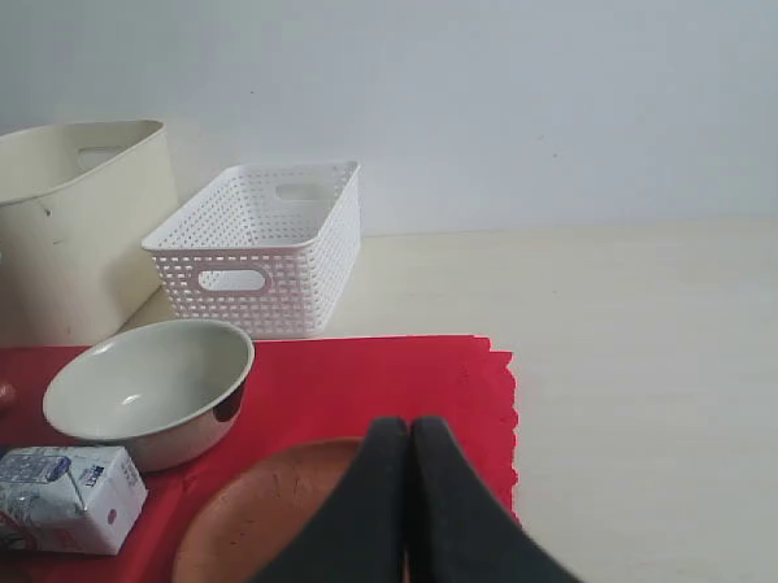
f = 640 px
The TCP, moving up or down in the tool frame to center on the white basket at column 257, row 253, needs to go 3.0in down.
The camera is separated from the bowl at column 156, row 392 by 18.0in.
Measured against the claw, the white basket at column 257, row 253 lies left.
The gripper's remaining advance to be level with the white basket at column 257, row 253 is 14.7in.
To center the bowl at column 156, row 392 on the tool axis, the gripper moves 6.8in left and 6.2in down.
